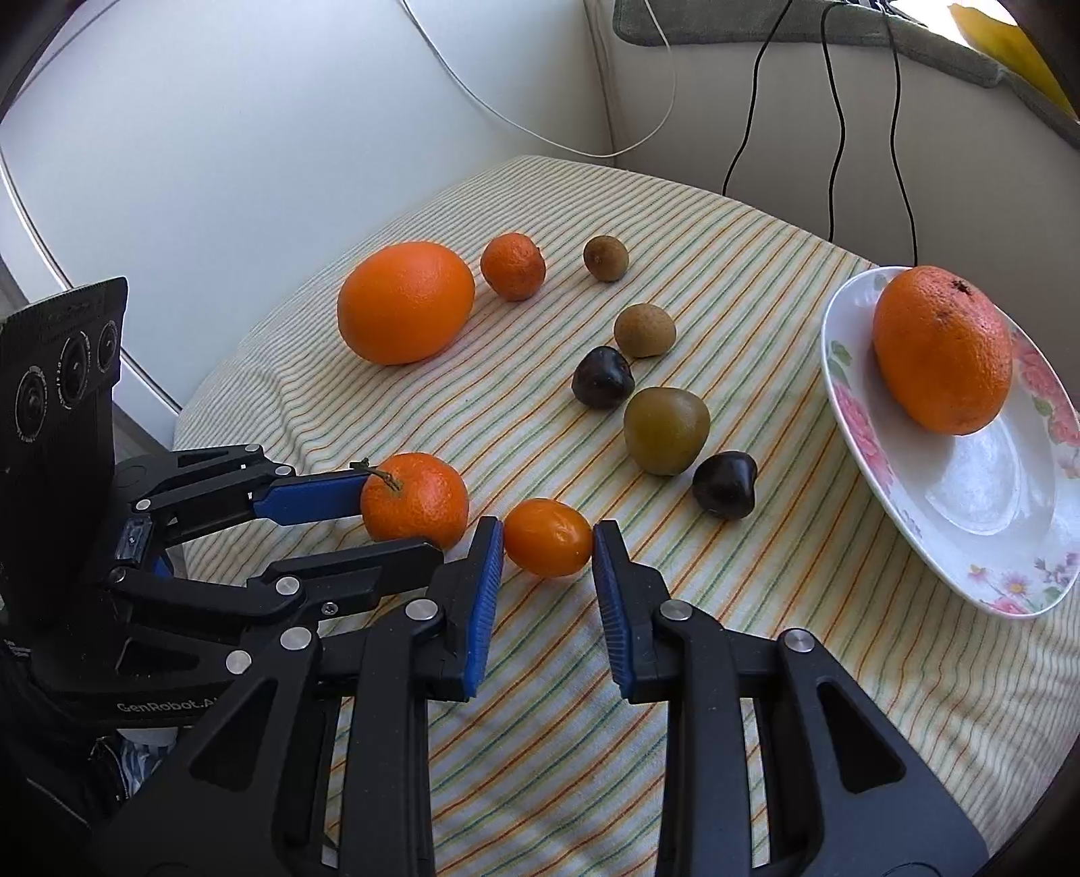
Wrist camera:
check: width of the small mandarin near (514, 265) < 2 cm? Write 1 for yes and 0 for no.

0

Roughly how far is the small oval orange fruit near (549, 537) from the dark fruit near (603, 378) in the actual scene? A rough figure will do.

8 cm

